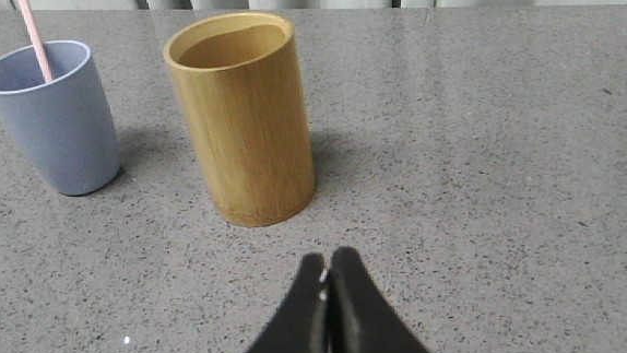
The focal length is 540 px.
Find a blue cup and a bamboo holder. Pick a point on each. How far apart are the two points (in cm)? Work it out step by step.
Blue cup: pixel (59, 121), depth: about 37.9 cm
Bamboo holder: pixel (268, 168), depth: about 35.4 cm
Difference in the image plane: about 15.2 cm
Depth difference = 37.9 - 35.4 = 2.5 cm
Total distance = sqrt(difference in the image plane^2 + depth difference^2) = sqrt(15.2^2 + 2.5^2) = 15.4 cm
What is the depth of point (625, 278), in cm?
32.0
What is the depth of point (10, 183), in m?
0.453
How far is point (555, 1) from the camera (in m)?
0.655
